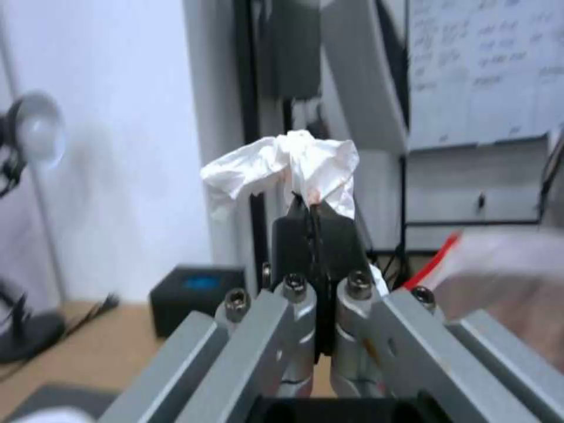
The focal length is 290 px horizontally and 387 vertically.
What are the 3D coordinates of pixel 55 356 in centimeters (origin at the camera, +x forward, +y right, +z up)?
(66.7, -54.1, -26.2)

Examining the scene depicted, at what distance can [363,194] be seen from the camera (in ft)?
9.089

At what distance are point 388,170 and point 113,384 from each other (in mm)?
2543

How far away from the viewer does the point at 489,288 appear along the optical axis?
0.855 feet

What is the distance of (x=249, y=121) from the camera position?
0.778 metres

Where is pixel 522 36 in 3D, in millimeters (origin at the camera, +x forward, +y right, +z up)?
(2193, 1864, 1017)

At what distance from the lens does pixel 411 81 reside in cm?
241.1

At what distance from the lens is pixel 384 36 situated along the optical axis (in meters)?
1.440

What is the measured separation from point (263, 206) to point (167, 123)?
307 millimetres

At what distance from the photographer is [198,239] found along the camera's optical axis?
2.449ft

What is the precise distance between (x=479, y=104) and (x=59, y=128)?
274.4 cm

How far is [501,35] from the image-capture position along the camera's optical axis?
222.0cm

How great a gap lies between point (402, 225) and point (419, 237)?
26.48 inches

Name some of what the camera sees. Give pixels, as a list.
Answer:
- crumpled white tissue [294,161]

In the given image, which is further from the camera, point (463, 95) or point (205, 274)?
point (463, 95)

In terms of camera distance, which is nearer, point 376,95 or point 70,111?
point 70,111

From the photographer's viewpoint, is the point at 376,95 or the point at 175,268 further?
the point at 376,95

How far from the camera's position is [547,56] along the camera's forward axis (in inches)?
85.96
